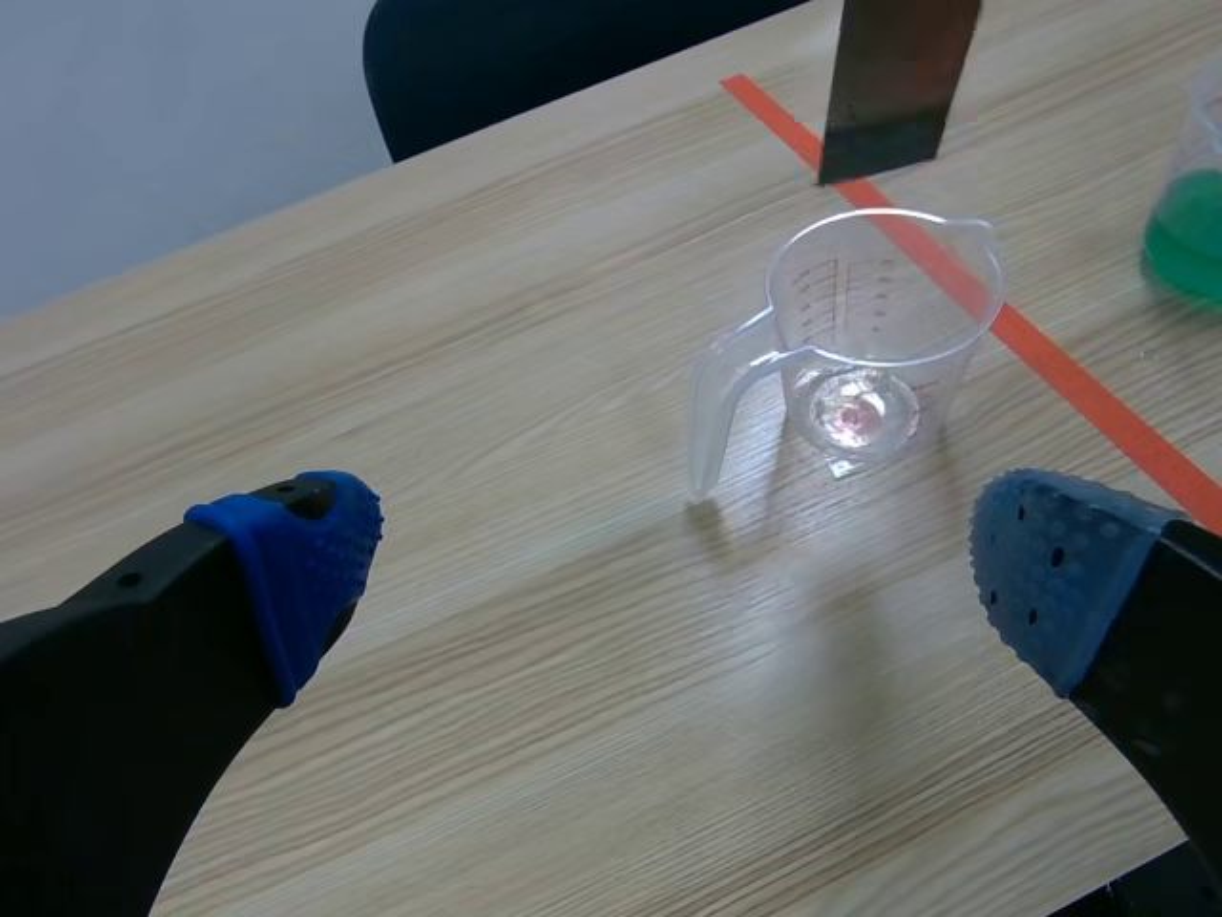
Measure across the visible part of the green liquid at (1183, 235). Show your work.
True size ≈ 5.5 cm
Opposite edges: (1183, 174), (1183, 289)
Size in pixels = 289 - 174 = 115 px
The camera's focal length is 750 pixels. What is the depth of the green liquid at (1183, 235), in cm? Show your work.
Depth = focal length * true size / size in pixels = 750 * 5.5 / 115 = 35.9 cm
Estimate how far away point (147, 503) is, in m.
0.419
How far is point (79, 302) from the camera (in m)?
0.542
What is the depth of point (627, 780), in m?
0.294
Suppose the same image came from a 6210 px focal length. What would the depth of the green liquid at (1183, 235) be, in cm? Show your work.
Depth = focal length * true size / size in pixels = 6210 * 5.5 / 115 = 297.0 cm
